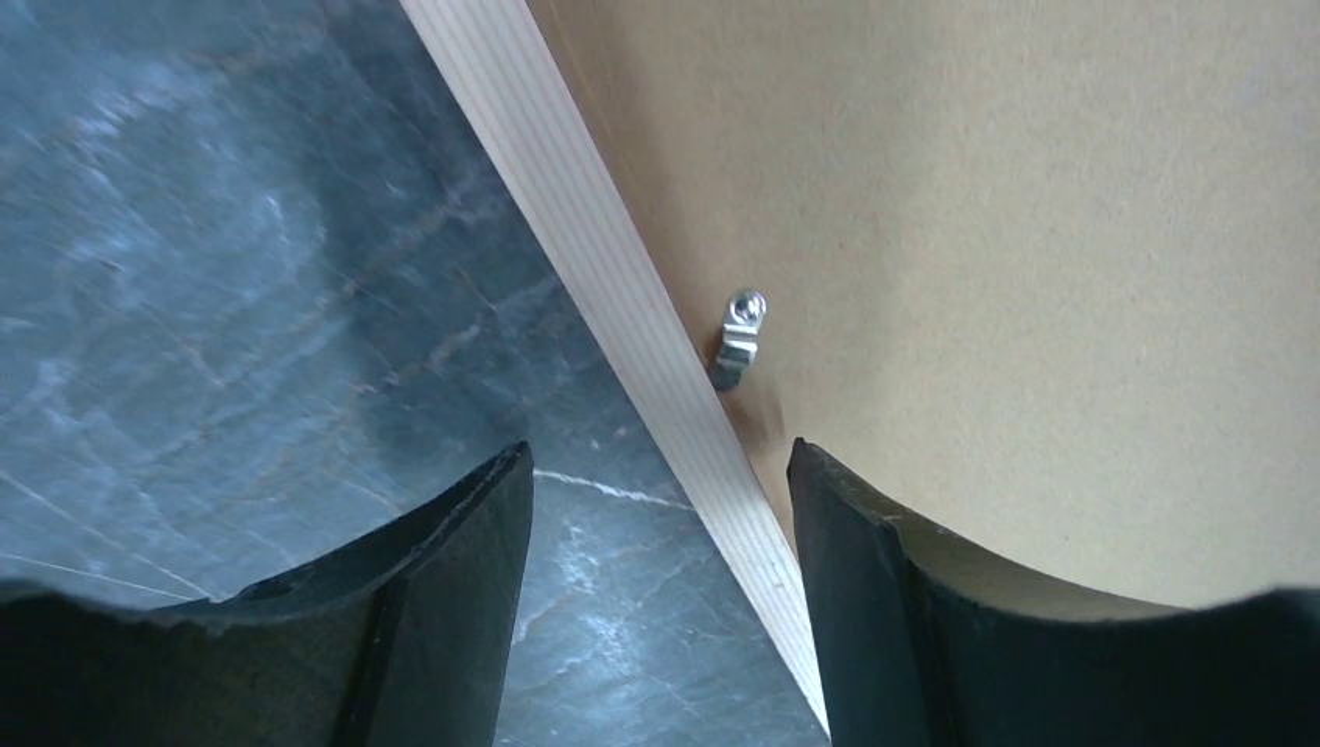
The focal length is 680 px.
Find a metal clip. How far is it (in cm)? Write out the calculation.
Location: (744, 315)
Endpoints: (725, 389), (753, 290)
Apparent size = sqrt((753 - 725)^2 + (389 - 290)^2) = 103 px
Actual size ≈ 2.3 cm
Depth = focal length * actual size / apparent size = 680 * 2.3 / 103 = 15.2 cm
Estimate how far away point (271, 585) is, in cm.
7.7
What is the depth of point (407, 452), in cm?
14.8
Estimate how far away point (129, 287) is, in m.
0.118
